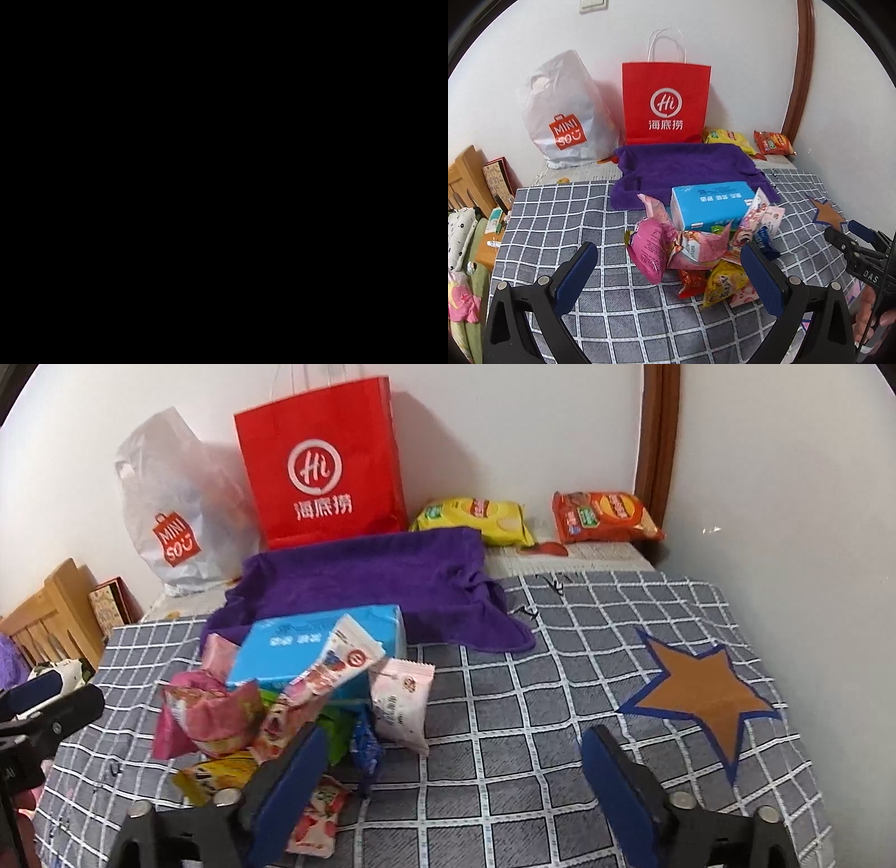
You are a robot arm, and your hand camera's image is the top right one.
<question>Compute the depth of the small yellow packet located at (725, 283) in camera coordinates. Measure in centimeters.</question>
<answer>17.0 cm</answer>
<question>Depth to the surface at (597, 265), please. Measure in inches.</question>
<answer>9.3 in</answer>
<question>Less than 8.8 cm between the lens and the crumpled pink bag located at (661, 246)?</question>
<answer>no</answer>
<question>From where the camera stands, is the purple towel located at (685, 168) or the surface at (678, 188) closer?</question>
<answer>the surface at (678, 188)</answer>
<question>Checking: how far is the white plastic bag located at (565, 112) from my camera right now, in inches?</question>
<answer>12.9 in</answer>
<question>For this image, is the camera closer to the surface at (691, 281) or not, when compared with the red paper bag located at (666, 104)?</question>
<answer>yes</answer>
